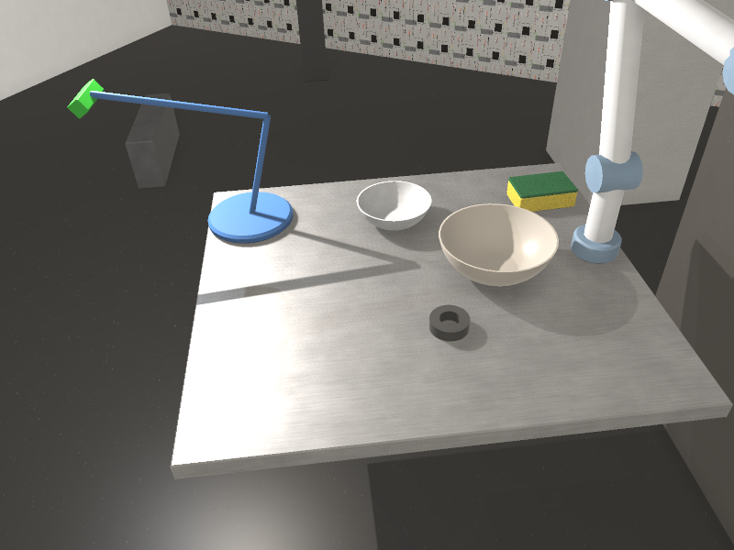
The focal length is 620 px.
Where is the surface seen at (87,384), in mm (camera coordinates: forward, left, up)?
(1865, 834, -327)

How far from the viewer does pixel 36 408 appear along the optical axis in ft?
5.907

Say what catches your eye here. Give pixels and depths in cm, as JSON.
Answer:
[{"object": "sponge", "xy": [542, 192], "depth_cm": 119.1}, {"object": "bowl", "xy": [394, 204], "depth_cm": 123.0}]

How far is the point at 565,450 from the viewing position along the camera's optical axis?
64.12 inches

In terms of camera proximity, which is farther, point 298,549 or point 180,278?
point 180,278

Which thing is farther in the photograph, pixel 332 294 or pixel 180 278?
pixel 180 278

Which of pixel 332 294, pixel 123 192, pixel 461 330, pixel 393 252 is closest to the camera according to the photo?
pixel 461 330

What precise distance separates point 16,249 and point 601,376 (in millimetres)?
2297

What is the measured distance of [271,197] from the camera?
1.250 m

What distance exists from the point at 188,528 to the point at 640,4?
1.420 m

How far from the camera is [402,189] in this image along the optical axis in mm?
1227

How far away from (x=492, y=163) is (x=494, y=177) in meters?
1.553

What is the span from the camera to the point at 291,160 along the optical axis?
2.897 meters

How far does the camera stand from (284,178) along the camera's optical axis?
277.5 centimetres

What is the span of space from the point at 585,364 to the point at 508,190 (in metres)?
0.457

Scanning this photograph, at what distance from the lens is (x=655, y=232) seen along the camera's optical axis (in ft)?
7.751

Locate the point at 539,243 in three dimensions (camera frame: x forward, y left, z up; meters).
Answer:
(1.072, -0.295, 0.054)

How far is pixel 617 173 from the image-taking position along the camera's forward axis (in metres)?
0.976
